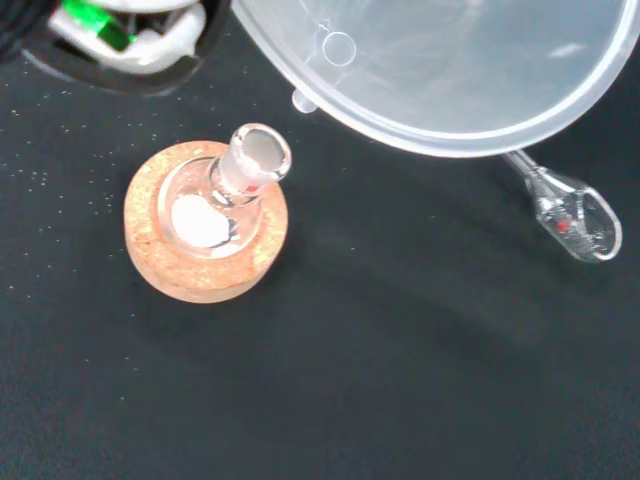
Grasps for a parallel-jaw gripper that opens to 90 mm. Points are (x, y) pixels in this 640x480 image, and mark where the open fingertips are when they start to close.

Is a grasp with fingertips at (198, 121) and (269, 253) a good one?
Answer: Yes

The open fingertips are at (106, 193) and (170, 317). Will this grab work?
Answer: No

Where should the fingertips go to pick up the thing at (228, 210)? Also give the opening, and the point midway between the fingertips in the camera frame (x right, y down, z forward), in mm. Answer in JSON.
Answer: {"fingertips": [[177, 141], [314, 204]], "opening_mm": 68, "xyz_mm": [-35, -31, 280]}

